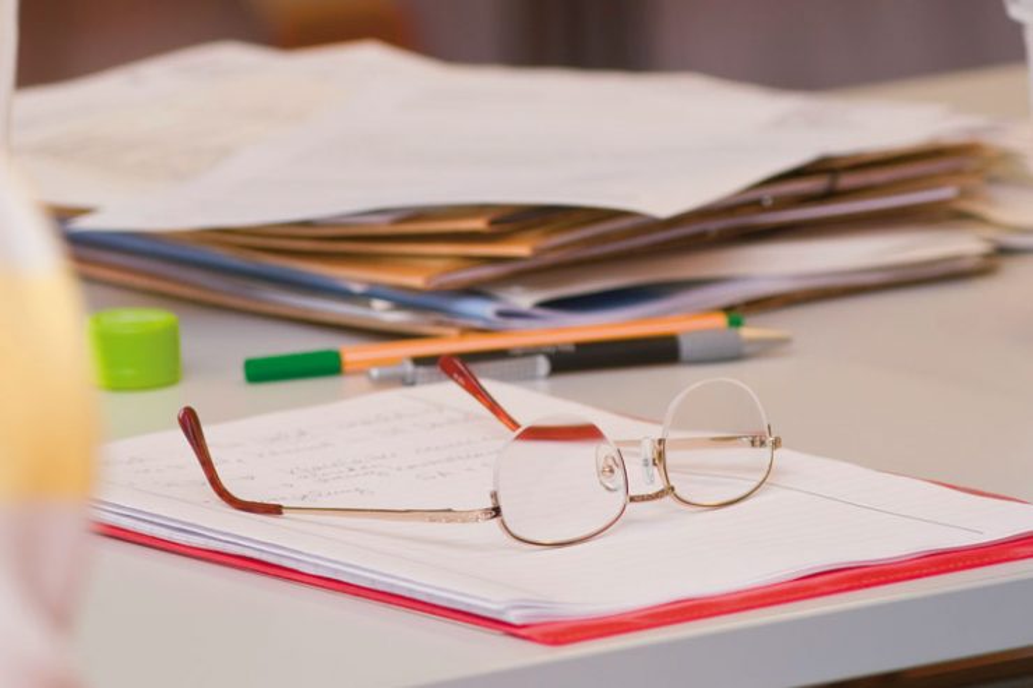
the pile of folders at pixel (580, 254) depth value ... 93.5 centimetres
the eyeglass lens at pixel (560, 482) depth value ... 70.9 centimetres
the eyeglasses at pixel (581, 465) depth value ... 71.5 centimetres
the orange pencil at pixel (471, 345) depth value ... 88.4 centimetres
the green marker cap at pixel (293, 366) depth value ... 88.5 centimetres
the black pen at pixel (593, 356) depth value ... 88.4 centimetres
